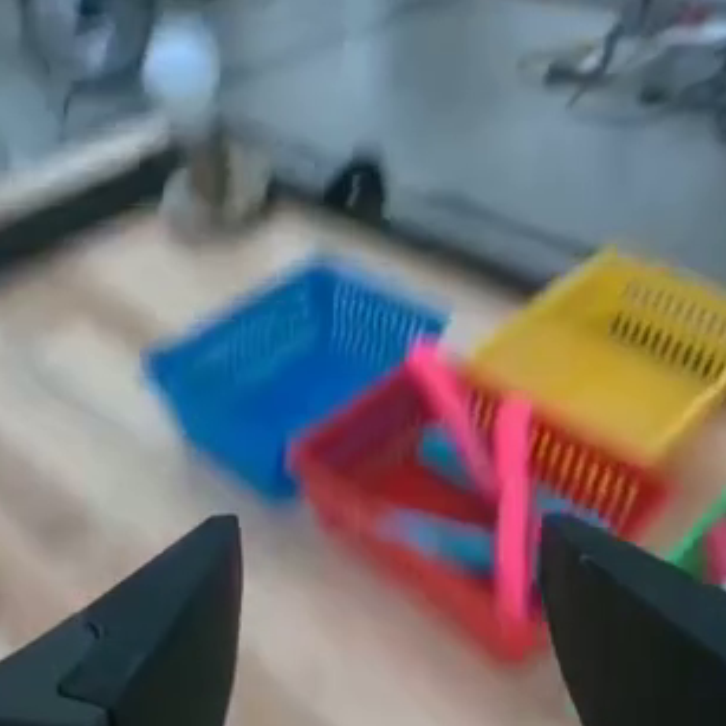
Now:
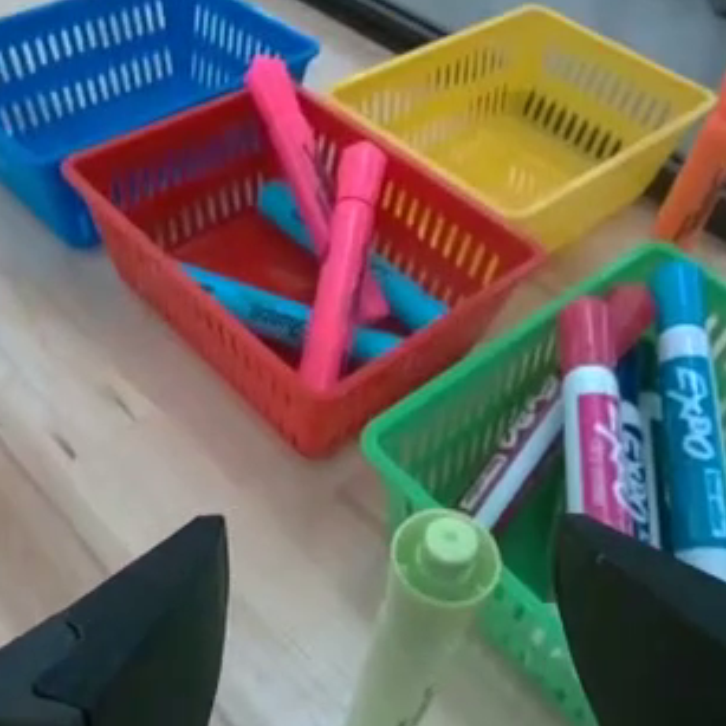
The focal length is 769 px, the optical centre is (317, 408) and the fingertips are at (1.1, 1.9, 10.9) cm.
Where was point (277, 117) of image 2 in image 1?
[439, 391]
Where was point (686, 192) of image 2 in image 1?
out of view
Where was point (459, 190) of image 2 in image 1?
[598, 438]
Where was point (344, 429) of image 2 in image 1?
[536, 644]
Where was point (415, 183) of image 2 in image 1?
[558, 432]
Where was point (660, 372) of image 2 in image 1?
out of view
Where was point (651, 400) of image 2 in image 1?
out of view
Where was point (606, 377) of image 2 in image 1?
out of view
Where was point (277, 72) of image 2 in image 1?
[432, 355]
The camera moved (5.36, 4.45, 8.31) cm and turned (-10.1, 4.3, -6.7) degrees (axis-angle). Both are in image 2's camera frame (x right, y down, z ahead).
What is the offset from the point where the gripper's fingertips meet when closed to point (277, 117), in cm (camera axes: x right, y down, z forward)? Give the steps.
Match in image 1: (439, 391)
Lens distortion: small
With the camera's turn undone = (439, 391) rotated by (10.1, -4.3, 6.7) degrees = (391, 266)
Disparity in y = 266 − 117 = 149 px
Pixels from centre = 266 − 408 = -142 px
Depth = (focal length × move down − pixels from centre × move ahead) ÷ disparity = (769 × 4.45 − (-142) × 8.31) ÷ 149 = (3422.05 − (-1180.02)) ÷ 149 = 4602.07 ÷ 149 = 30.9 cm
Right of the camera = (x − centre x) × depth ÷ focal length = (277 − 317) × 30.9 ÷ 769 = -1.6 cm
Down from the camera = (y − centre y) × depth ÷ focal length = (117 − 408) × 30.9 ÷ 769 = -11.7 cm
Offset = (right, down, depth) − fingertips = (-1.6, -11.7, 30.9) − (1.1, 1.9, 10.9) = (-2.7, -13.6, 20.0) cm
Would closing now pinch that exact spot? no
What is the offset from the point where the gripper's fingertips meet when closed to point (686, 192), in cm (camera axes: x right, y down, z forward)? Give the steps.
Match in image 1: out of view, so can't triangulate
Estimated depth ≈ 29.1 cm
Right of the camera = (x − centre x) × depth ÷ focal length = (686 − 317) × 29.1 ÷ 769 = 14.0 cm
Down from the camera = (y − centre y) × depth ÷ focal length = (192 − 408) × 29.1 ÷ 769 = -8.2 cm
Offset = (right, down, depth) − fingertips = (14.0, -8.2, 29.1) − (1.1, 1.9, 10.9) = (12.9, -10.1, 18.2) cm
Would closing now pinch that exact spot? no
